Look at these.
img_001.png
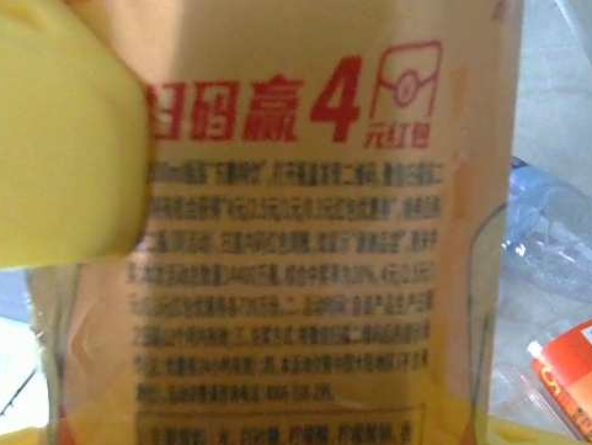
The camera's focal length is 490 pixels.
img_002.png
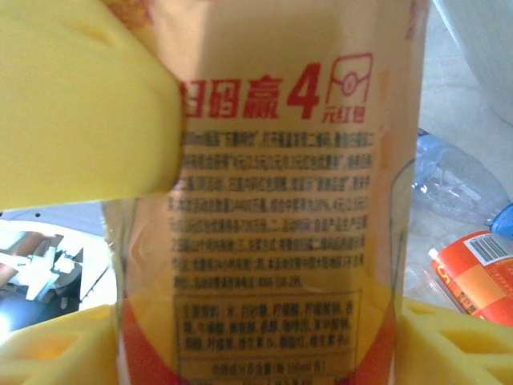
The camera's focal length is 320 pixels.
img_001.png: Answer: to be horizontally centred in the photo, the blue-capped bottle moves left.
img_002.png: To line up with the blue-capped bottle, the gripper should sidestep right.
